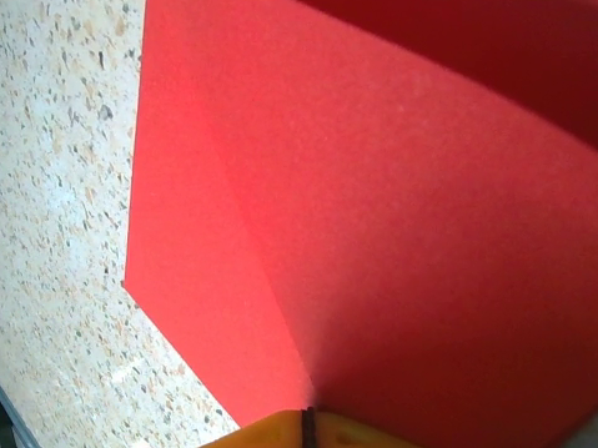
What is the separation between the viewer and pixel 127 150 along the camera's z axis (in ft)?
0.381

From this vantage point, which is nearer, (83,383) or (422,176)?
(422,176)

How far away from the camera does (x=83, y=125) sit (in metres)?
0.130

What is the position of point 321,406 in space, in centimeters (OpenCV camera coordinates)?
(0.4, 3.3, 8.8)

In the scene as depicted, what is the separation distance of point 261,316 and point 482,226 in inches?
1.95

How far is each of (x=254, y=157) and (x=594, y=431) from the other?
63 mm

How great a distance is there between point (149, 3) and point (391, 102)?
0.058 m

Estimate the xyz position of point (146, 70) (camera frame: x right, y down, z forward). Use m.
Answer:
(-0.031, -0.031, 0.102)

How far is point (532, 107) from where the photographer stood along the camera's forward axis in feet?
0.170

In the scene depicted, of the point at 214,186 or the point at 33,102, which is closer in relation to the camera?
the point at 214,186

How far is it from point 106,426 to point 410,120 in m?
0.176

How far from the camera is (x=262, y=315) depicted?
3.69 inches

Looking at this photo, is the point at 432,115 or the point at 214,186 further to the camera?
the point at 214,186

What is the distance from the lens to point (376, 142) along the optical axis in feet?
0.218

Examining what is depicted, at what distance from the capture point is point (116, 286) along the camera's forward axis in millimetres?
142

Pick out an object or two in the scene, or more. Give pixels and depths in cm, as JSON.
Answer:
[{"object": "paper", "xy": [427, 238], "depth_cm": 6.4}]

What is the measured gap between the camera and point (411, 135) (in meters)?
0.062

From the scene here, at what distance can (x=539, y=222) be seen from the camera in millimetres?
54
